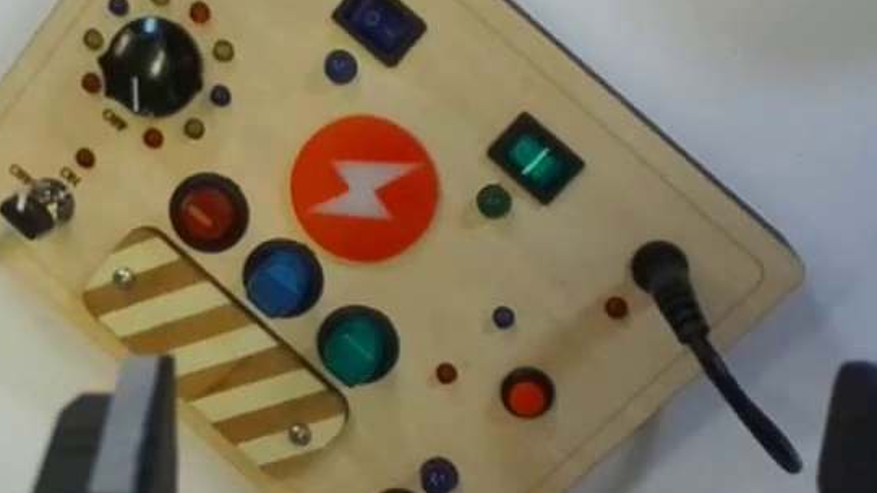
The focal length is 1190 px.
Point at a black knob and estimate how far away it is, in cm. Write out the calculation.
Position in the image: (151, 67)
Edge pixels: (101, 66), (201, 66)
Apparent size = 201 − 101 = 100 px
Physical size ≈ 2.8 cm
Distance from the camera = focal length × physical size ÷ apparent size = 1190 × 2.8 ÷ 100 = 33.3 cm
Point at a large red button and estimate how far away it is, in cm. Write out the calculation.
Position in the image: (360, 167)
Edge pixels: (326, 125), (401, 252)
Apparent size = √((401 − 326)² + (252 − 125)²) = 147 px
Physical size ≈ 3.9 cm
Distance from the camera = focal length × physical size ÷ apparent size = 1190 × 3.9 ÷ 147 = 31.6 cm
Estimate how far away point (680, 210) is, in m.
0.30
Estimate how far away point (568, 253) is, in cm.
31.0
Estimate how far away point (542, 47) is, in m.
0.30
